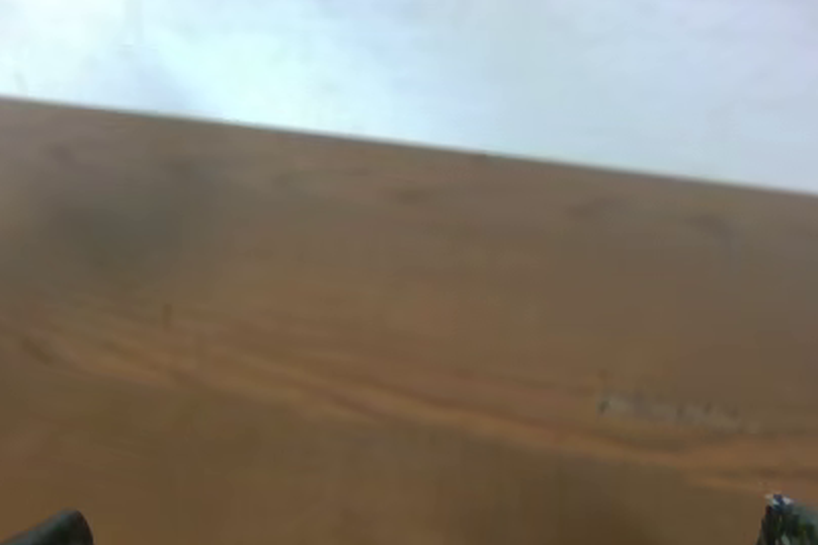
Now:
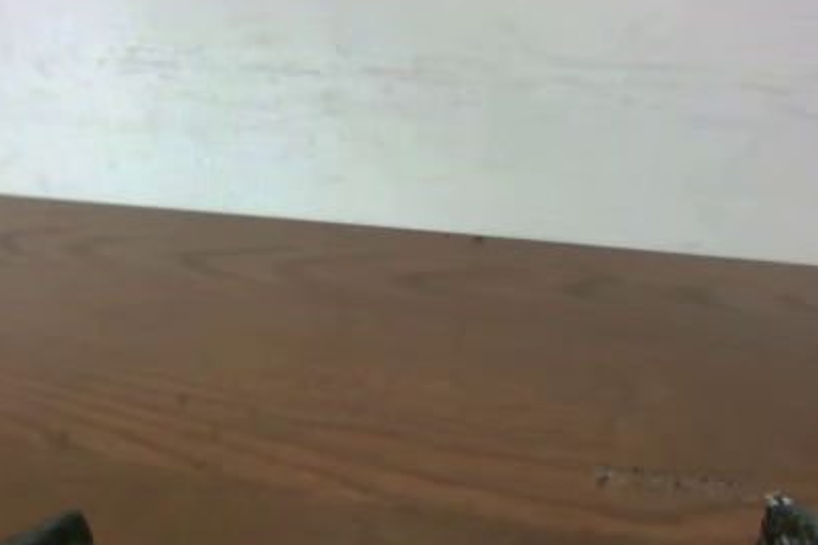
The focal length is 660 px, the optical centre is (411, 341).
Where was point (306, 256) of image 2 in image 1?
[299, 168]
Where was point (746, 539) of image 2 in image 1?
[748, 470]
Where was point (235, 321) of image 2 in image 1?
[223, 232]
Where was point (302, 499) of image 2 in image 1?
[290, 415]
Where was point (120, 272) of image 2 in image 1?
[101, 178]
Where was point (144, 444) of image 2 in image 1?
[125, 355]
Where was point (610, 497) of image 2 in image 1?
[610, 423]
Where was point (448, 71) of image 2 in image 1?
out of view
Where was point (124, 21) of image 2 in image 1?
out of view
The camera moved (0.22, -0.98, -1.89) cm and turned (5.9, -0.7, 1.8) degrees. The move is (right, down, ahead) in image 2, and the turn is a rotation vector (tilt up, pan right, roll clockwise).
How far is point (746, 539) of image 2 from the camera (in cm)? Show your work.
In image 1: (748, 470)
Lens distortion: small
With the camera's turn undone = (748, 470) rotated by (-5.9, 0.7, -1.8) degrees = (772, 532)
Disparity in x = 772 − 746 = 26 px
Pixels from centre = 772 − 411 = 361 px
Depth = (focal length × move right − pixels from centre × move ahead) / disparity = (660 × 0.22 − 361 × (-1.89)) / 26 = (145.2 − (-682.29)) / 26 = 827.49 / 26 = 31.8 cm
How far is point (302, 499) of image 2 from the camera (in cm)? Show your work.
In image 1: (290, 415)
Lens distortion: small
With the camera's turn undone = (290, 415) rotated by (-5.9, 0.7, -1.8) degrees = (300, 488)
Disparity in y = 488 − 499 = -11 px
Pixels from centre = 488 − 341 = 147 px
Depth = (focal length × move down − pixels from centre × move ahead) / disparity = (660 × (-0.98) − 147 × (-1.89)) / (-11) = (-646.8 − (-277.83)) / (-11) = -368.97 / (-11) = 33.5 cm
